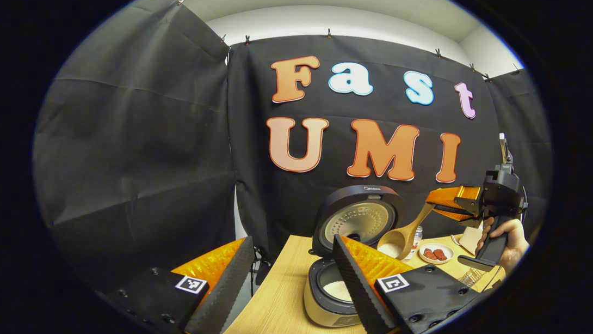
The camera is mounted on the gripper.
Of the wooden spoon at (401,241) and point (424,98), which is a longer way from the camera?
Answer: point (424,98)
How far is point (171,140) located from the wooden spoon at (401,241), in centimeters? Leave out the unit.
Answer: 77.9
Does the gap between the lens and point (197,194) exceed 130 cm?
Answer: no
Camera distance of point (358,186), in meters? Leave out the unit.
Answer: 0.357
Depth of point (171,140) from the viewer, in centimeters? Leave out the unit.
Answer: 52.0
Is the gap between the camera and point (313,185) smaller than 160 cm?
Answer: yes
